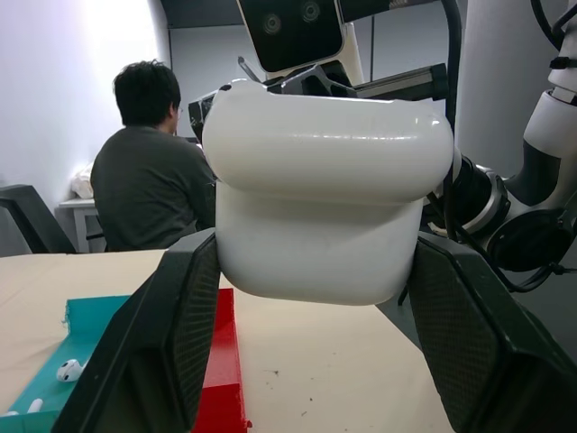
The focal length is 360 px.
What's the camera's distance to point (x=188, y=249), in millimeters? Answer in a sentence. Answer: Along the camera's viewing axis, point (x=188, y=249) is 82 millimeters out.
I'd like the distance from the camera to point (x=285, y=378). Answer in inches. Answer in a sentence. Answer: Point (x=285, y=378) lies at roughly 11.4 inches from the camera.
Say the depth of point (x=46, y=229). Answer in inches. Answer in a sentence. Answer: The range from the camera to point (x=46, y=229) is 42.6 inches.
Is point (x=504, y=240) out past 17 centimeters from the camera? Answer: Yes.
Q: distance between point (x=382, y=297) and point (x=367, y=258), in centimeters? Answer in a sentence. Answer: Point (x=382, y=297) and point (x=367, y=258) sit about 1.1 centimeters from each other.
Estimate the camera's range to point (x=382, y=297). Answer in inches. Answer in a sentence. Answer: The camera sees point (x=382, y=297) at a depth of 3.4 inches.
